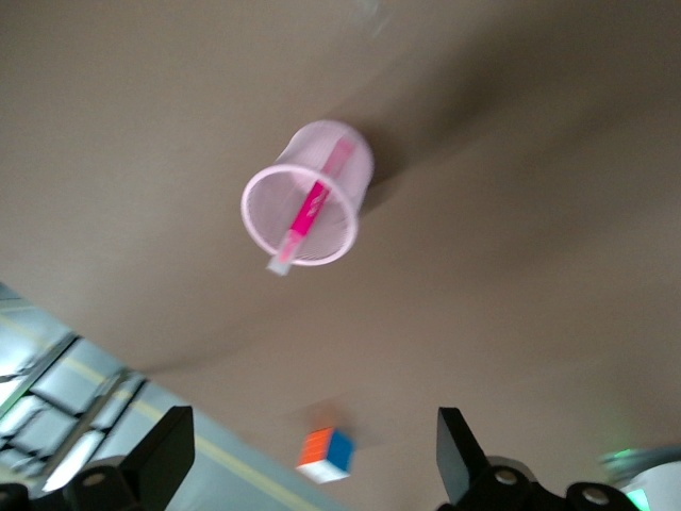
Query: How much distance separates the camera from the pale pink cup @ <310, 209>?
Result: 330 millimetres.
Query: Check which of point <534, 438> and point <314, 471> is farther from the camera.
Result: Point <314, 471>.
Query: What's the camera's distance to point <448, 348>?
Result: 509 millimetres.
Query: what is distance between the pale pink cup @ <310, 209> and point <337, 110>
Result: 89 millimetres.
